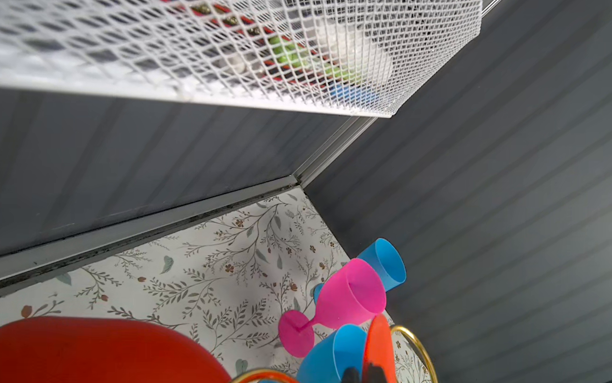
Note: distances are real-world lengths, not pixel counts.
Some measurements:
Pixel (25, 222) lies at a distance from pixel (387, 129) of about 621 mm.
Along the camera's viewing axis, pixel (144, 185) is 441 mm out.
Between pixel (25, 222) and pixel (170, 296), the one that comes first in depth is pixel (25, 222).
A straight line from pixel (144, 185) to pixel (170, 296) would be 137 mm long.
